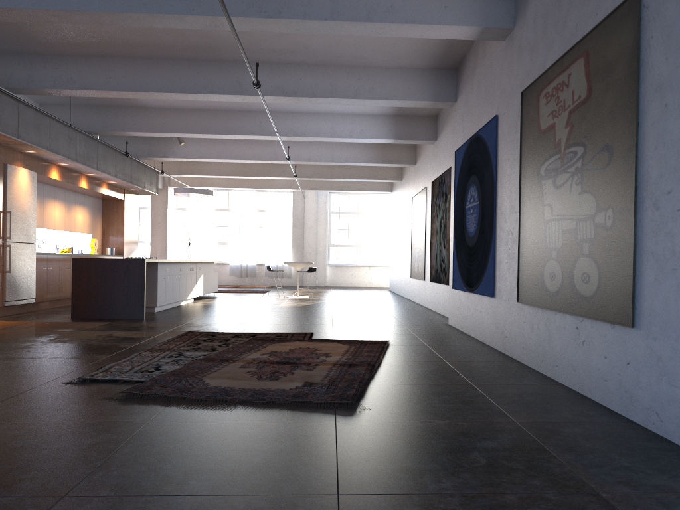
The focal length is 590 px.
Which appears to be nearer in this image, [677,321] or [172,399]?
[677,321]

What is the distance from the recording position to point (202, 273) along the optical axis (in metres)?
14.2

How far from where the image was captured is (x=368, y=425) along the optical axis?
346 cm

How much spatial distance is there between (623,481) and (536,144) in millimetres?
3545

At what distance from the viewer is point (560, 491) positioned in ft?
8.22

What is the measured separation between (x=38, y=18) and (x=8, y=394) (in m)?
4.19

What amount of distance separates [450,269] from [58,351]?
222 inches

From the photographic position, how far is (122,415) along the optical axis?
3599 millimetres

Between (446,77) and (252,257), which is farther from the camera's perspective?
(252,257)

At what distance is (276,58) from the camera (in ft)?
28.6

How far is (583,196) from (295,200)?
763 inches

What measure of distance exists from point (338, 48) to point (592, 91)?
4808 millimetres

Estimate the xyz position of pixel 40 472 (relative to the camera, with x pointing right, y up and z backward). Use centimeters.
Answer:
(-144, -91, -262)

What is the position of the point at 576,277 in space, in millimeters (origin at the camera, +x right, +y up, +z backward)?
(1623, -77, -4509)

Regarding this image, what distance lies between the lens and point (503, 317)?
6.46m

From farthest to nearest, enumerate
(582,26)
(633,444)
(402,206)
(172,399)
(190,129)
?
1. (402,206)
2. (190,129)
3. (582,26)
4. (172,399)
5. (633,444)

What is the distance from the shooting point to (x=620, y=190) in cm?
385

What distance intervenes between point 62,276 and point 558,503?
11.2 metres

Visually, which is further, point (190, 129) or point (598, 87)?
point (190, 129)

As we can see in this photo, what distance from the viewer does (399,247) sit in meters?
18.2

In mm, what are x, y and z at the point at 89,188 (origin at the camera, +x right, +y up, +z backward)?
(-5918, 1694, -12618)

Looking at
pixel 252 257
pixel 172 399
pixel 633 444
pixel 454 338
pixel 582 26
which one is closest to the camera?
pixel 633 444

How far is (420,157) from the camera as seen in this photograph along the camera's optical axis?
1426cm
